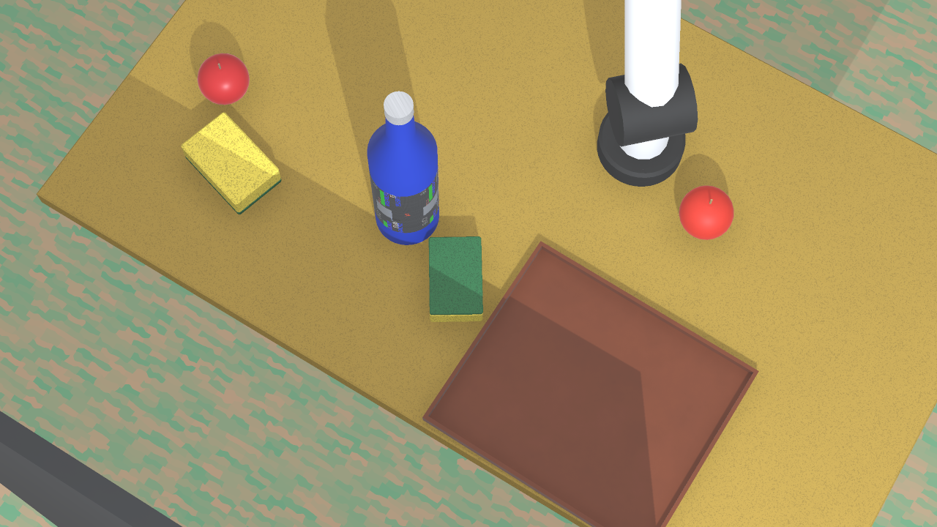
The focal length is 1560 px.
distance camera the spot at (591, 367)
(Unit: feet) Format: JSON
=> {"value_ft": 5.9}
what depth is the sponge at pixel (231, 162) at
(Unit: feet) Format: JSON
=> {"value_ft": 6.0}
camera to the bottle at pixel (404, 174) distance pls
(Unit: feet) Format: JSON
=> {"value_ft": 5.4}
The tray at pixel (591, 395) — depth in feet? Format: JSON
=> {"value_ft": 5.8}
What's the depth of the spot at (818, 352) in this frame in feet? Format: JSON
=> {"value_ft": 5.9}
